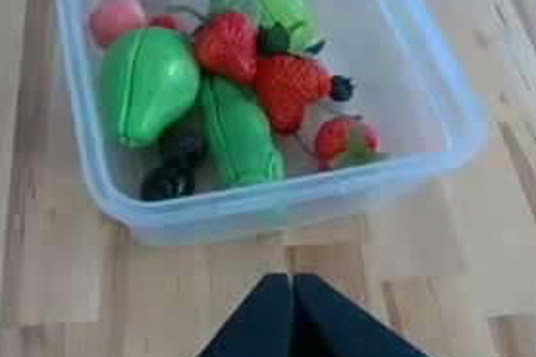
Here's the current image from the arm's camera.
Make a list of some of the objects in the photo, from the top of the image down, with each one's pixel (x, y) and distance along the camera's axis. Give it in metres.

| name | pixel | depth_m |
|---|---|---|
| green toy cucumber | [151, 76] | 0.302 |
| red strawberry | [286, 83] | 0.328 |
| black toy berry | [342, 85] | 0.346 |
| red strawberry | [342, 141] | 0.311 |
| black toy berry | [182, 145] | 0.317 |
| green toy cucumber | [241, 147] | 0.304 |
| black toy berry | [164, 182] | 0.310 |

